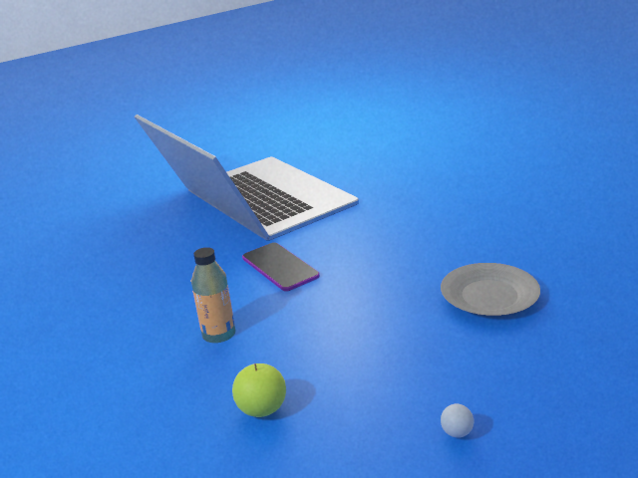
lens-to-laptop at x=259, y=183 distance (m):
1.59
lens-to-phone at x=280, y=266 distance (m):
1.28
lens-to-bottle at x=212, y=298 distance (m):
1.08
lens-to-plate at x=490, y=289 distance (m):
1.17
lens-to-point x=162, y=165 distance (m):
1.77
lens-to-point x=571, y=140 distance (m):
1.68
